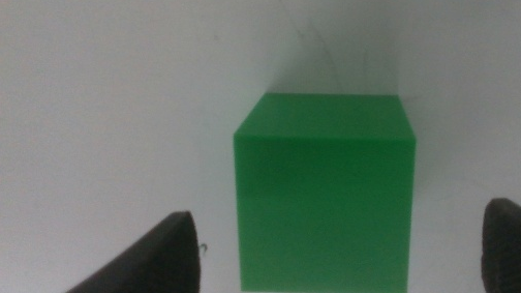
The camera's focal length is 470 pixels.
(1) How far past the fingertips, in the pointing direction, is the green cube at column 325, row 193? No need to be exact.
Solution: about 1 centimeter
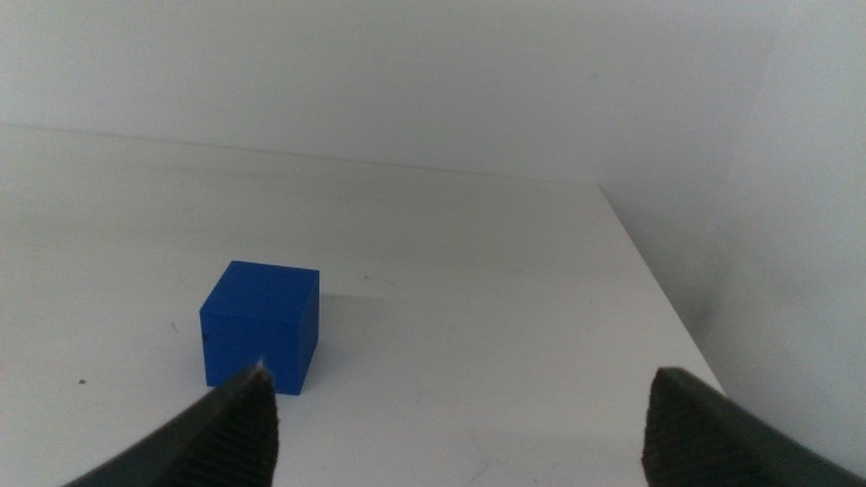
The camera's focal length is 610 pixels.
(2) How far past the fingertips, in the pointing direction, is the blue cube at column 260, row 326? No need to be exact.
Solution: about 18 centimeters
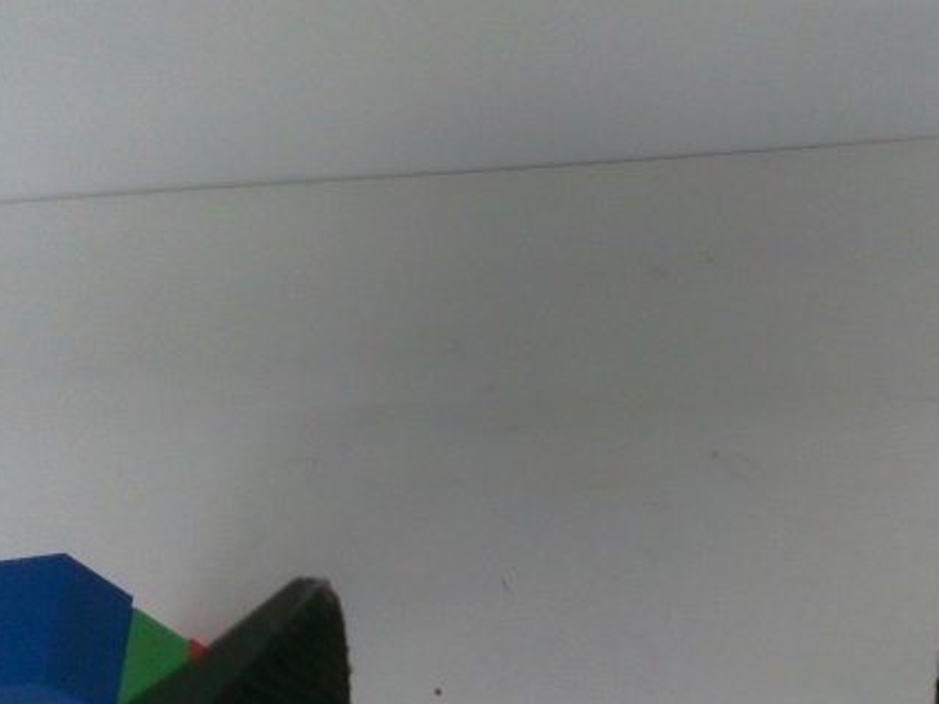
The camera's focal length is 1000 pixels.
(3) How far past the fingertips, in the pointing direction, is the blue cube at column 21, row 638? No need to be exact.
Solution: about 21 centimeters
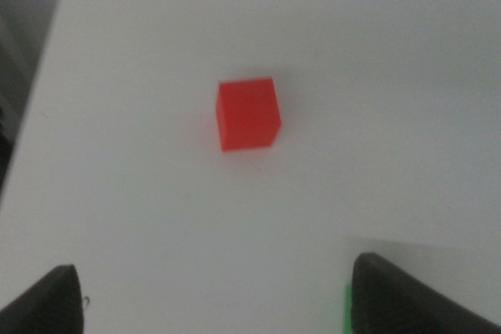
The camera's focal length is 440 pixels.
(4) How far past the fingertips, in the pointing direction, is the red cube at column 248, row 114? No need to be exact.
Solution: about 28 centimeters
